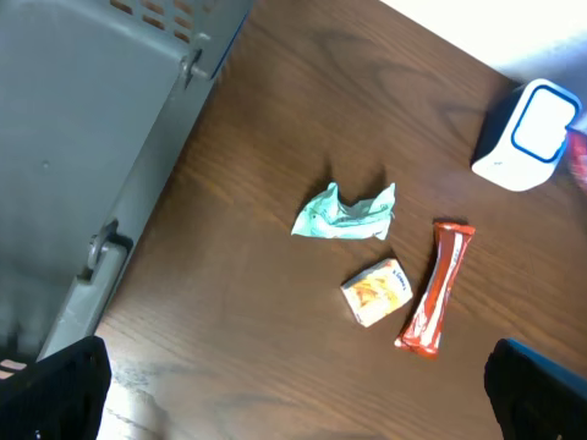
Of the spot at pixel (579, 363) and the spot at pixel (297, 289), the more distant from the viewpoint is the spot at pixel (579, 363).
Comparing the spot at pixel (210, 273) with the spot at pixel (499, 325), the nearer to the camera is the spot at pixel (210, 273).
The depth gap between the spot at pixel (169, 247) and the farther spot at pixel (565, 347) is 10.5 cm.
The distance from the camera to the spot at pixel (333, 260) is 49.2 cm.
